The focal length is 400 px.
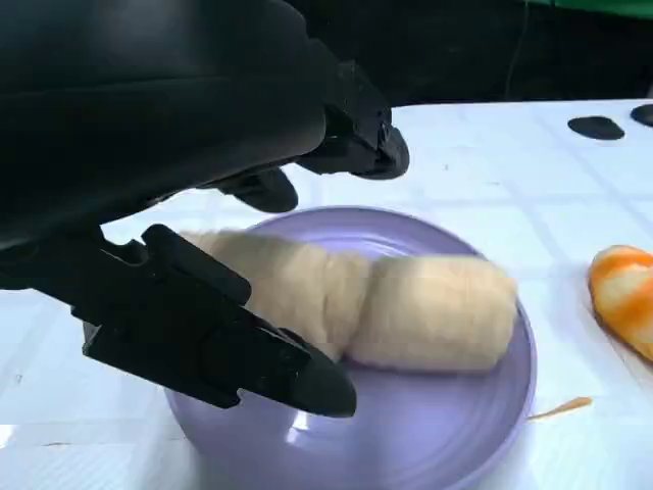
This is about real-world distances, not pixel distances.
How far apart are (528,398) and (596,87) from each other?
78.7cm

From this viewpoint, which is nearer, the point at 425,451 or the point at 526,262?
the point at 425,451

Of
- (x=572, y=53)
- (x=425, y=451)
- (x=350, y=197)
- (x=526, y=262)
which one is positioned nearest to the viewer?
(x=425, y=451)

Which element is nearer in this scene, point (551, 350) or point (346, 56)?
point (551, 350)

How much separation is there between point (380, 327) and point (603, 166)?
1.101 ft

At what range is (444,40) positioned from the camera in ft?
2.404

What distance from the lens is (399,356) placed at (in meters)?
0.207

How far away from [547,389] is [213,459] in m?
0.177

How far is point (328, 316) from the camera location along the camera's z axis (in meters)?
0.205

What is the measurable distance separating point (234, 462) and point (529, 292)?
212mm

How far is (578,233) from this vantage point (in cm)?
31.9

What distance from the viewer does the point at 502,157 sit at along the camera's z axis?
411 millimetres

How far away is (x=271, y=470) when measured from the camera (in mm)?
182

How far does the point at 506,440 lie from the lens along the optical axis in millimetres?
177

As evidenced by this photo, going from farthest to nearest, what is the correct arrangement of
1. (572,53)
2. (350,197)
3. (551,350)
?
1. (572,53)
2. (350,197)
3. (551,350)

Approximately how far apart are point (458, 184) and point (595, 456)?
0.244 metres

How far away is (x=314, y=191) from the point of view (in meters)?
0.369

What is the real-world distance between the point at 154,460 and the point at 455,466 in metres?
0.142

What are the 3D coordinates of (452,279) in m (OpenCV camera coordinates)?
(0.061, 0.017, 0.204)

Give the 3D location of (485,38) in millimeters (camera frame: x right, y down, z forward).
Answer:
(277, -378, 720)

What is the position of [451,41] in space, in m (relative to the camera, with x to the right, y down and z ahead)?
(0.219, -0.378, 0.732)

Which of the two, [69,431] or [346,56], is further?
[346,56]

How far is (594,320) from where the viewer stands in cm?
25.3
